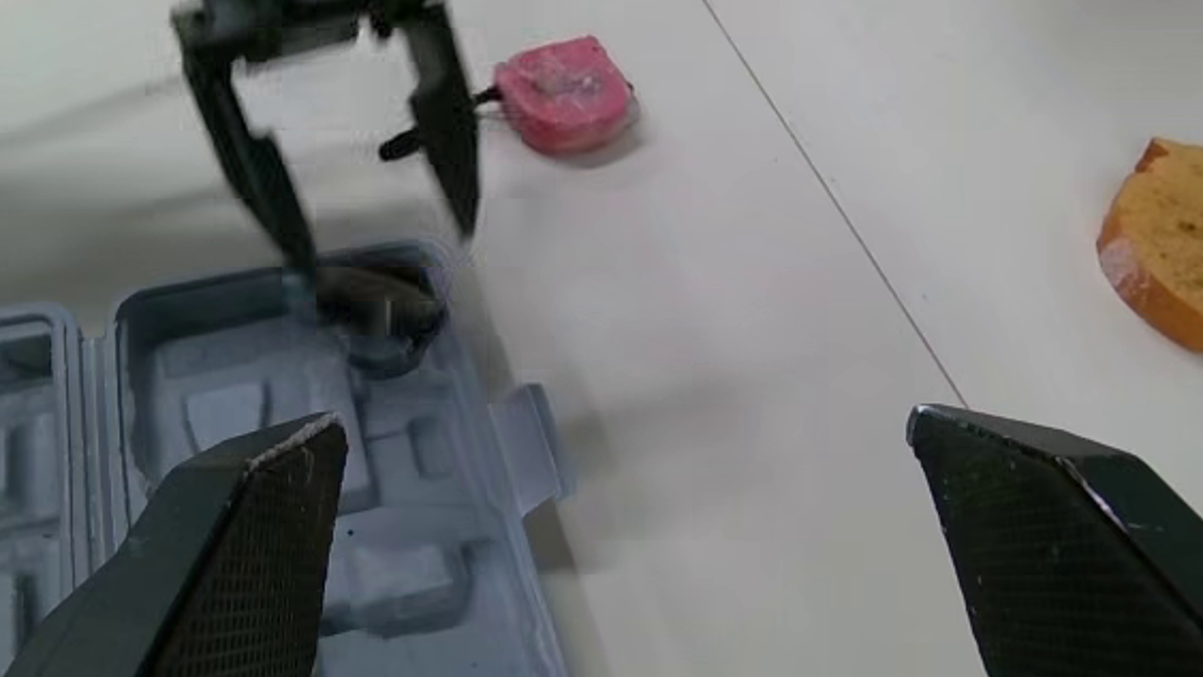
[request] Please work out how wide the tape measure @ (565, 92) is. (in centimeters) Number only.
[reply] 6
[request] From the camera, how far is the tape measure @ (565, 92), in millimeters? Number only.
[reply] 382
